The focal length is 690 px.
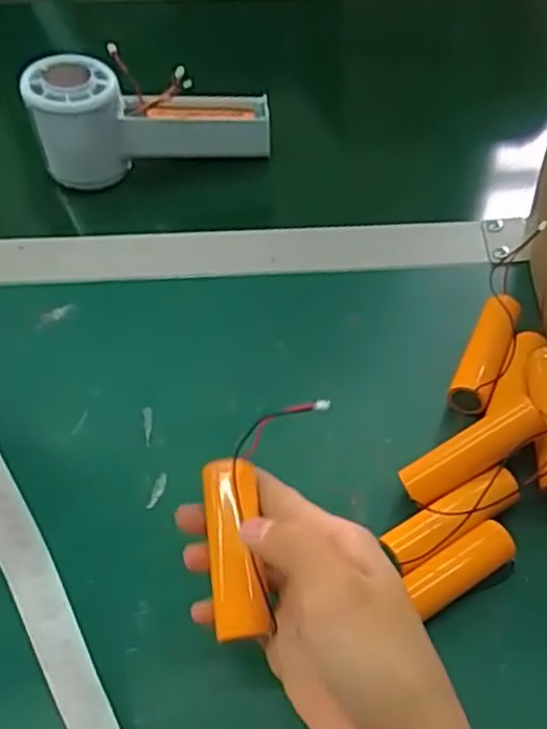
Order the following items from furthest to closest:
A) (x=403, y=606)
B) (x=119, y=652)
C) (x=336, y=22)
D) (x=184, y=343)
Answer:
1. (x=336, y=22)
2. (x=184, y=343)
3. (x=119, y=652)
4. (x=403, y=606)

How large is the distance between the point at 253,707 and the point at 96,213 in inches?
14.85

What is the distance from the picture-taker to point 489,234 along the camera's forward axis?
0.461 meters

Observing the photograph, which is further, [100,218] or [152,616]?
[100,218]

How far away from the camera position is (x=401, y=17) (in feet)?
2.252

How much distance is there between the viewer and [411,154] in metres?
0.762

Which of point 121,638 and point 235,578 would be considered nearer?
point 235,578

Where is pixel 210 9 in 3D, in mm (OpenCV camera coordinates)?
(-48, -293, 691)

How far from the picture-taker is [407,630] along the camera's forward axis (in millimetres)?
204

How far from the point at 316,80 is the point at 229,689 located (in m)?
0.603

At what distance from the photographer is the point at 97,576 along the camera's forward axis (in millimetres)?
323

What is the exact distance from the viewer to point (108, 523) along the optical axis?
34.1cm

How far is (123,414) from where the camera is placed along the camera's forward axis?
15.28 inches

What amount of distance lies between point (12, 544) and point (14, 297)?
20.1 cm

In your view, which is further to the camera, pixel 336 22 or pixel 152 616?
pixel 336 22

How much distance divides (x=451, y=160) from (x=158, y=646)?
0.616 metres

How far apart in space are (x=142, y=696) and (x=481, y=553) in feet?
0.538

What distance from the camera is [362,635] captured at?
0.204 metres

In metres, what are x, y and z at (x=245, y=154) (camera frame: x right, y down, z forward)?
(-0.016, -0.136, 0.525)

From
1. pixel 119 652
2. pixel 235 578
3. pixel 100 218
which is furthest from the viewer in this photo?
pixel 100 218

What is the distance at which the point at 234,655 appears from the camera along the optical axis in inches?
11.41

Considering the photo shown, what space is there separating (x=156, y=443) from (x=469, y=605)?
18.4 centimetres

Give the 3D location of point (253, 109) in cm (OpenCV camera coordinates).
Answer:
(-0.9, -16.0, 51.1)
